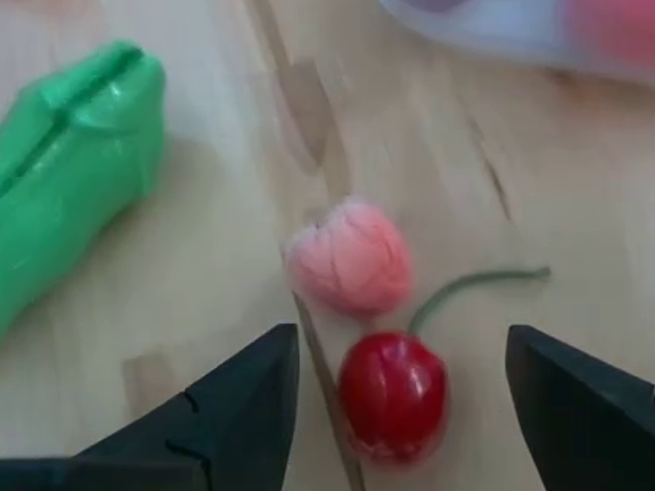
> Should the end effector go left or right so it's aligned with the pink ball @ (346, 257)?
left
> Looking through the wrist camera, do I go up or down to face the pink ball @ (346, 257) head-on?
up
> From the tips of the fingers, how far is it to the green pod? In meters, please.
0.089
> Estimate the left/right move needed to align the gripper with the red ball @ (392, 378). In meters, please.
0.006 left
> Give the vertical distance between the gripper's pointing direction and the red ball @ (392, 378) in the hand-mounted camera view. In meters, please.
0.001 down
